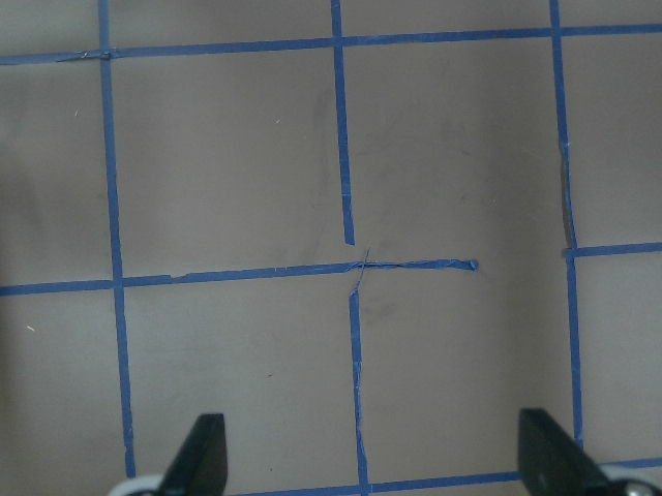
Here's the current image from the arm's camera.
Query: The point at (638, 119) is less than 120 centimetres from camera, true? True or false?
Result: True
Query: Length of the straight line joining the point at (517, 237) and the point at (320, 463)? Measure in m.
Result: That's roughly 0.323 metres.
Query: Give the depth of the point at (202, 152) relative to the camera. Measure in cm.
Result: About 50.0 centimetres.
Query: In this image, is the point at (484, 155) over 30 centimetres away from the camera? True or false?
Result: True
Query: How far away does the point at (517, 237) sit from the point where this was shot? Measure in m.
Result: Depth: 0.517 metres.
